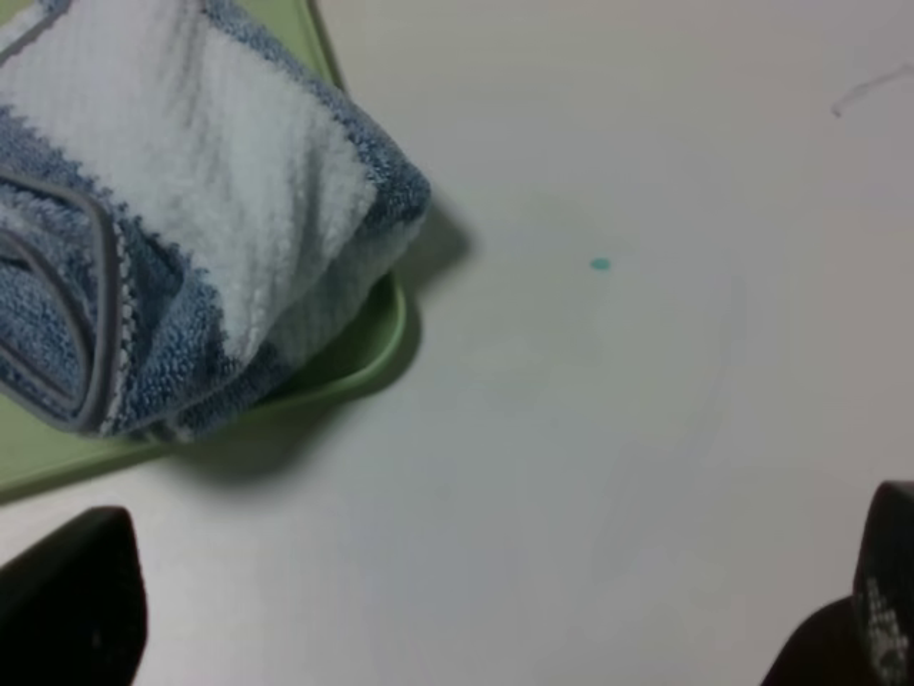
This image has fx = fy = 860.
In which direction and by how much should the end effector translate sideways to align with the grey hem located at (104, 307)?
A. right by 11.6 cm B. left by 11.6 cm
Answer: B
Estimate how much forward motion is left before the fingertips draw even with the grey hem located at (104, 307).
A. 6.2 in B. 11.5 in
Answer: A
